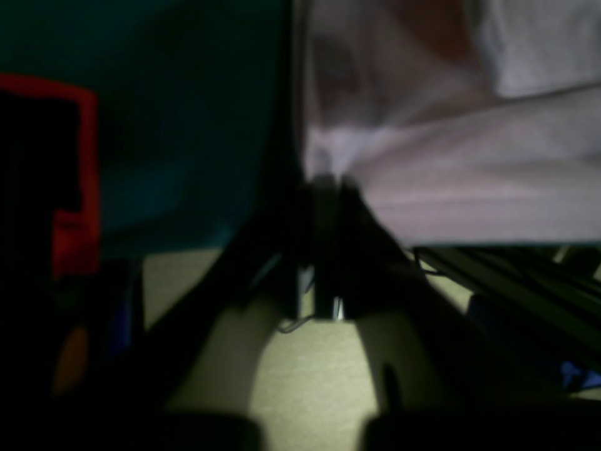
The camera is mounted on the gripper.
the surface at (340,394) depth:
114.5 cm.
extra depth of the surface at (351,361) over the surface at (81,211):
101.1 cm.
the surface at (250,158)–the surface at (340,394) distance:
120.2 cm.
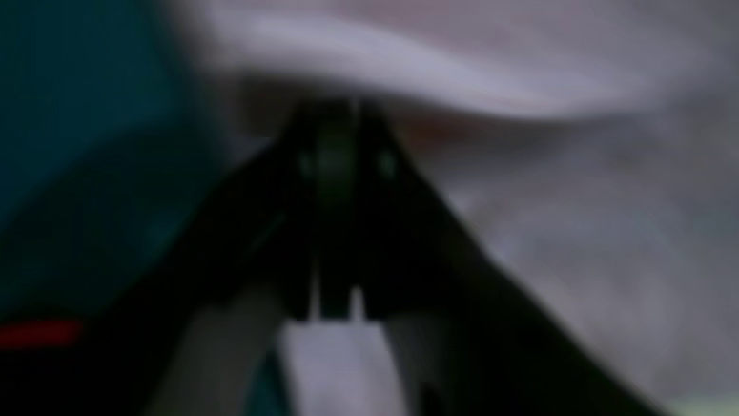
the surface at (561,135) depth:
12.7 cm.
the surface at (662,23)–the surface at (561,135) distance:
3.3 cm.
